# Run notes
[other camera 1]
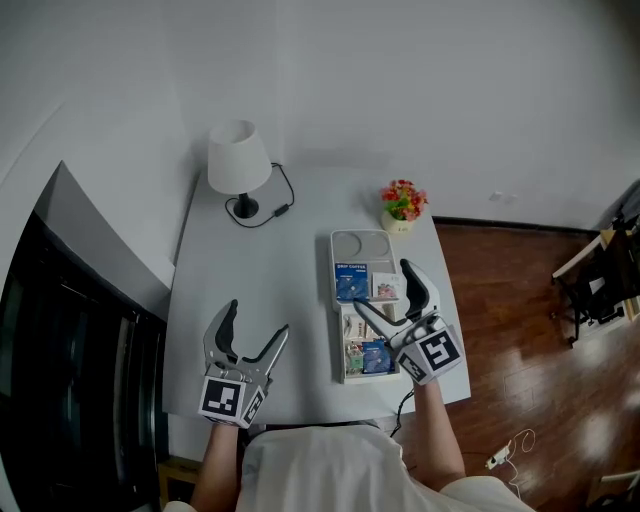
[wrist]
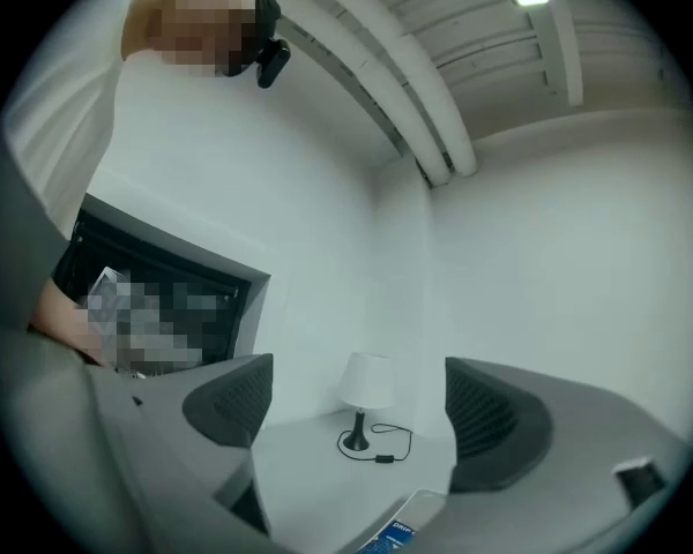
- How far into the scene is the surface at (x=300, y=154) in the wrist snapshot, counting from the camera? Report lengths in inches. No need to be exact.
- 35 inches
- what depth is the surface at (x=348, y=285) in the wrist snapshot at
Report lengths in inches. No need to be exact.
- 39 inches
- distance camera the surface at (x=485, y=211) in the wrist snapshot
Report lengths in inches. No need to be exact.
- 35 inches
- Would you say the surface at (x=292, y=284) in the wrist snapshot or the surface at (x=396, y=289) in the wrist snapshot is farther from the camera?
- The surface at (x=396, y=289) in the wrist snapshot
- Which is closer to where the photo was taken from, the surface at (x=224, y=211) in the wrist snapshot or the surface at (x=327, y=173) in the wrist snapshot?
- The surface at (x=224, y=211) in the wrist snapshot
